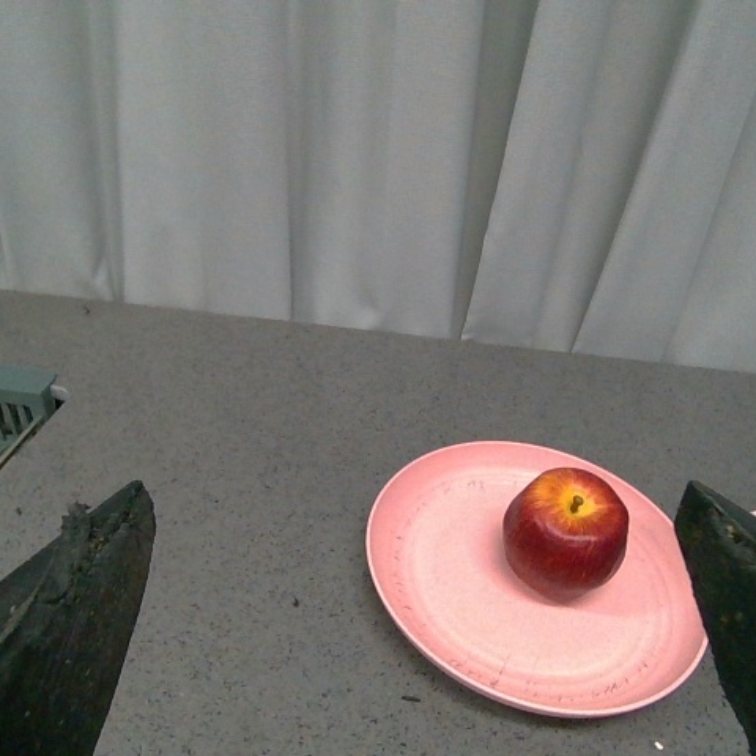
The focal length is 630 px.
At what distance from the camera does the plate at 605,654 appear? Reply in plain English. The camera is separated from the plate at 605,654 by 0.391 meters.
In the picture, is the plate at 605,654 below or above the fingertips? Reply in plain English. In the picture, the plate at 605,654 is below the fingertips.
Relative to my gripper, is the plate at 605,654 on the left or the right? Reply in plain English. Horizontally, the plate at 605,654 is offset from the gripper to the right.
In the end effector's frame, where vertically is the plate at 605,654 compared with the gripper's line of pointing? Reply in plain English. In the wrist view, the vertical jog that puts the tool tip in line with the plate at 605,654 is 0.273 meters down.
